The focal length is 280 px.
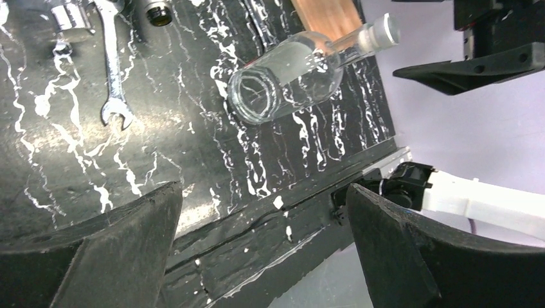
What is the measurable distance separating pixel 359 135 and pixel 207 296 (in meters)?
0.47

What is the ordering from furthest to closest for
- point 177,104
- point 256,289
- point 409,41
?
point 409,41 > point 256,289 > point 177,104

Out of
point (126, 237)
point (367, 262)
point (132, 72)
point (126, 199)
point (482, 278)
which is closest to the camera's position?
point (482, 278)

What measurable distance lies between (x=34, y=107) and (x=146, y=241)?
26.1 cm

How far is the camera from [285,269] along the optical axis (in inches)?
17.74

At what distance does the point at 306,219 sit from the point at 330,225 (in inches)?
2.53

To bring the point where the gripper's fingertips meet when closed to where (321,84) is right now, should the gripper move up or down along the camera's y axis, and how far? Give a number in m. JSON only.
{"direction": "up", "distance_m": 0.105}

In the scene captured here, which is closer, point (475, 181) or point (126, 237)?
point (126, 237)

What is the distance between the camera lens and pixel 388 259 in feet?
0.32

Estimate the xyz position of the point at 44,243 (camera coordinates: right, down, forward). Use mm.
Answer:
(-58, 23, 71)

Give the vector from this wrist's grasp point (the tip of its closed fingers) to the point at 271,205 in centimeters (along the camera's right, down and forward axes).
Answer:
(0.9, 6.2, 30.9)

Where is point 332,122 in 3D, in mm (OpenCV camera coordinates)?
(138, -73, 590)

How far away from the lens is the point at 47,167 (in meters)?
0.27

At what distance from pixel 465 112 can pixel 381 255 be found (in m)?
0.74

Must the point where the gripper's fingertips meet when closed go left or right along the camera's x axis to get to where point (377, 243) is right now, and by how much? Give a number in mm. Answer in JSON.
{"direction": "right", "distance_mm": 45}

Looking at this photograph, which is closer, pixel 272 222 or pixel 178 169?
pixel 178 169

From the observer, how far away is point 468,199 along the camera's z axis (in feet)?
1.46

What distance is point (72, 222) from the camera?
0.920ft

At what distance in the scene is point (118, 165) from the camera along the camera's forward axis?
31.5 cm

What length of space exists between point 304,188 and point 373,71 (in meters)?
0.43

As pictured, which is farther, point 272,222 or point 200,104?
point 272,222

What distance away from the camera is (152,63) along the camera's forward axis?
0.36 meters

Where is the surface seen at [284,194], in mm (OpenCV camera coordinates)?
(29, 64, 478)

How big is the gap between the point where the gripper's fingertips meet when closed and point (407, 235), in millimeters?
79

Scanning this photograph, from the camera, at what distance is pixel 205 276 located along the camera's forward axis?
36.8 centimetres

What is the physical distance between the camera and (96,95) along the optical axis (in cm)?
30.9

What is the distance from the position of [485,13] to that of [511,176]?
0.53 metres
